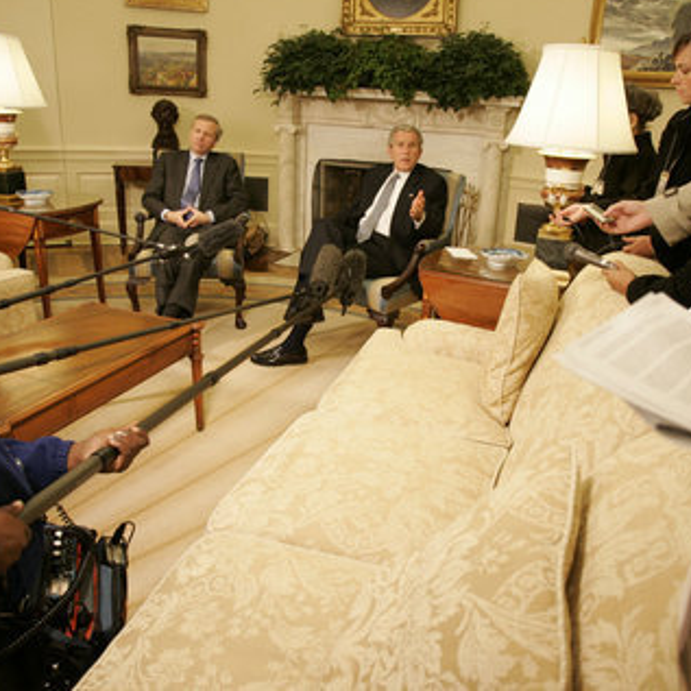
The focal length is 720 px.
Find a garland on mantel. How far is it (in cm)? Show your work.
Pixel: (397, 68)
Edges: (262, 64), (526, 70)
Apparent size = √((526 - 262)² + (70 - 64)²) = 264 px
Actual size ≈ 171.3 cm
Distance = focal length × actual size / apparent size = 720 × 171.3 / 264 = 467.2 cm
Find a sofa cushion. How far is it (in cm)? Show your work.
Pixel: (358, 487)
Edges: (219, 504), (495, 471)
Apparent size = √((495 - 219)² + (504 - 471)²) = 278 px
Actual size ≈ 64.2 cm
Distance = focal length × actual size / apparent size = 720 × 64.2 / 278 = 166.3 cm
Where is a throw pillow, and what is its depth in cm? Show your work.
Pixel: (519, 338)
Edges: (491, 415), (543, 264)
Apparent size = √((543 - 491)² + (415 - 264)²) = 160 px
Actual size ≈ 46.0 cm
Distance = focal length × actual size / apparent size = 720 × 46.0 / 160 = 207.0 cm
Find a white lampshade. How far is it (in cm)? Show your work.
Pixel: (576, 105)
Edges: (550, 153), (602, 49)
Apparent size = √((602 - 550)² + (153 - 49)²) = 116 px
Actual size ≈ 38.2 cm
Distance = focal length × actual size / apparent size = 720 × 38.2 / 116 = 237.1 cm
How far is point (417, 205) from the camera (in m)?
3.55
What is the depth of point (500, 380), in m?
2.09
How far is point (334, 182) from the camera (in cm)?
550.1
